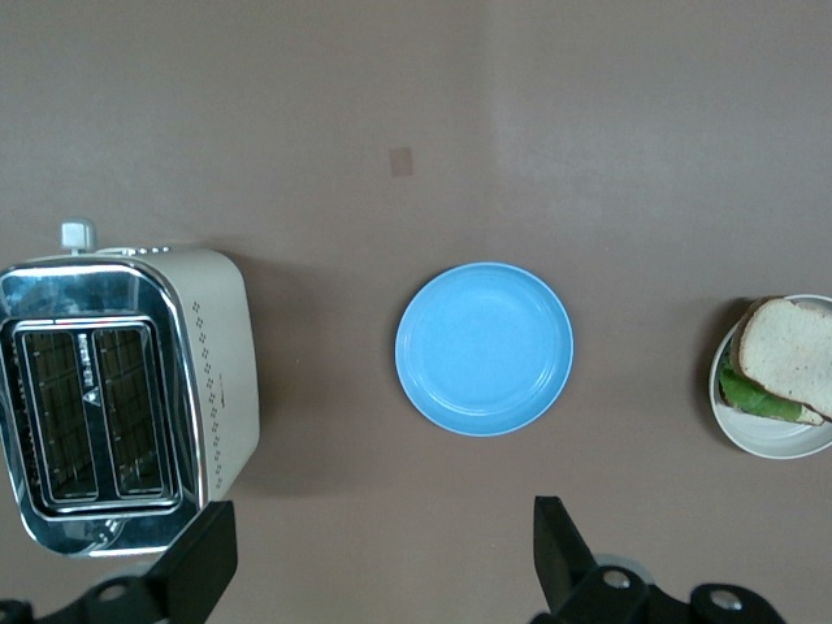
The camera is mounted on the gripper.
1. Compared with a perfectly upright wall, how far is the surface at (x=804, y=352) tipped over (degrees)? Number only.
85
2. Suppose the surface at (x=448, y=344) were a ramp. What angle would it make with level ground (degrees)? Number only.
1
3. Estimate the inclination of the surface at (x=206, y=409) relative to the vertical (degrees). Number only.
3
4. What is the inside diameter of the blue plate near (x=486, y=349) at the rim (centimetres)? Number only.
18
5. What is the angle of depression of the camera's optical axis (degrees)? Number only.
80
